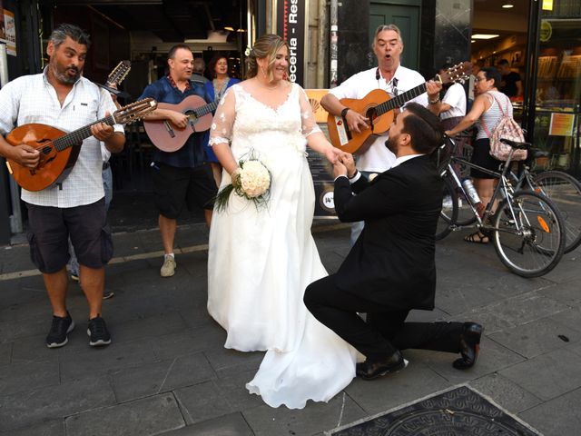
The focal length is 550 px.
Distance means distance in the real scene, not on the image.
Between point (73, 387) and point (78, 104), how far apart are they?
175cm

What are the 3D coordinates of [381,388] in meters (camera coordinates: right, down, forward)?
(0.51, 0.95, 3.09)

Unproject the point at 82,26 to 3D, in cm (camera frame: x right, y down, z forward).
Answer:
(-380, -348, 1010)

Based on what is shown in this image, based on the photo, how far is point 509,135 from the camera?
17.7 ft

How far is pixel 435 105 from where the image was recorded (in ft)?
15.0

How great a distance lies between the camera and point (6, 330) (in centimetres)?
399

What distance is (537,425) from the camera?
273cm

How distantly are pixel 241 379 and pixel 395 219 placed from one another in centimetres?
129

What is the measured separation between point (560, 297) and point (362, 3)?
4.75 meters

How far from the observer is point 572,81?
919 centimetres

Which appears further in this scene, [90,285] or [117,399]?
[90,285]

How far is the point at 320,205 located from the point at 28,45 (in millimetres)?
3841

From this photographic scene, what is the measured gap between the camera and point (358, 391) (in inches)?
121

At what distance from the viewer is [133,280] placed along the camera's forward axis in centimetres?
498

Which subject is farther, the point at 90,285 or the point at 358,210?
the point at 90,285

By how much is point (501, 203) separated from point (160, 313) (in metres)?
3.21

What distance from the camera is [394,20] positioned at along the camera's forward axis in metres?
8.03

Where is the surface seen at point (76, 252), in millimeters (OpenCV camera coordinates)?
(-1417, 226, 3672)

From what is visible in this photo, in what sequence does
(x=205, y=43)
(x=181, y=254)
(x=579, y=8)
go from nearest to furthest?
(x=181, y=254) < (x=579, y=8) < (x=205, y=43)

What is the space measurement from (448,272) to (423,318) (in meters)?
1.10

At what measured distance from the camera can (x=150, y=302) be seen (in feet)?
14.6

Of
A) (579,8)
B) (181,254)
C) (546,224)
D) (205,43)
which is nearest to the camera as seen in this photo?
(546,224)
